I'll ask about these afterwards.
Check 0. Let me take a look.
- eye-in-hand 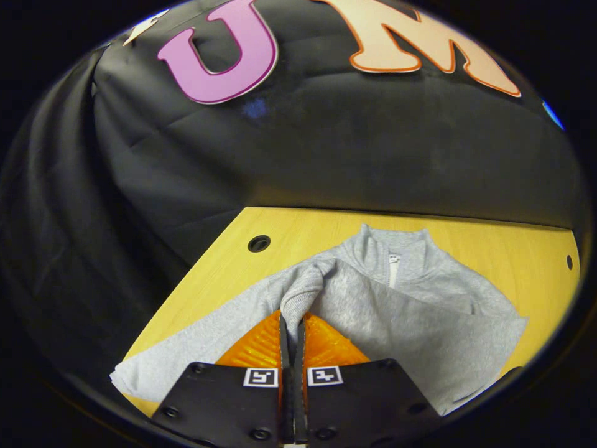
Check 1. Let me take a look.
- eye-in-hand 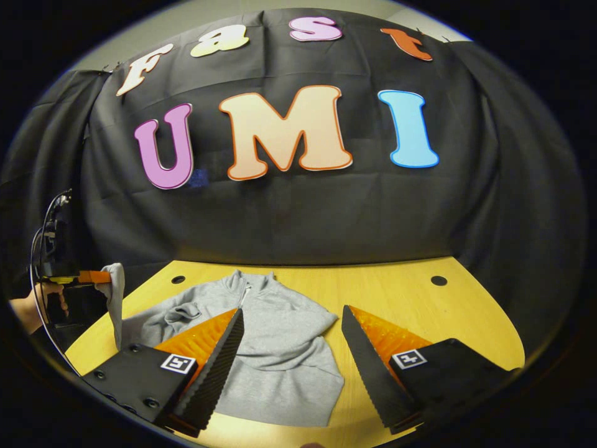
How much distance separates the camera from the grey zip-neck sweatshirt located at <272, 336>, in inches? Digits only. 13
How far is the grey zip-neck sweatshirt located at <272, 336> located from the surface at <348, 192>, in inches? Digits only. 19
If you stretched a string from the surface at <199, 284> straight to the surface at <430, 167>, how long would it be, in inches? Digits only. 33
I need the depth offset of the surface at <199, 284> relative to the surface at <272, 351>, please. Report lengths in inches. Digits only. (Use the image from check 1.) 9
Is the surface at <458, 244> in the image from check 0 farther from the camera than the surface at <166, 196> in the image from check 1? no
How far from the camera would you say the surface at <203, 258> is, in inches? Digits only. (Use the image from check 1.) 28
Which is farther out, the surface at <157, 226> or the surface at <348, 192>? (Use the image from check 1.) surface at <157, 226>
